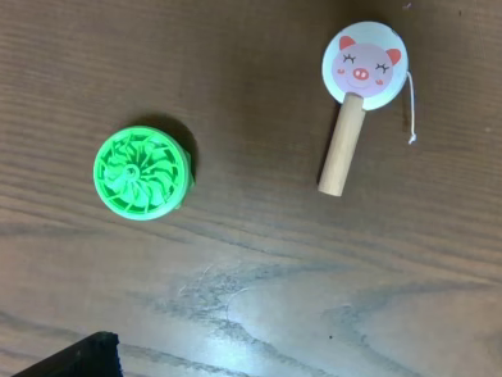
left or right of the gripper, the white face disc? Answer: right
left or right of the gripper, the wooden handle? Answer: right
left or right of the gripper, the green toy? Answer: left
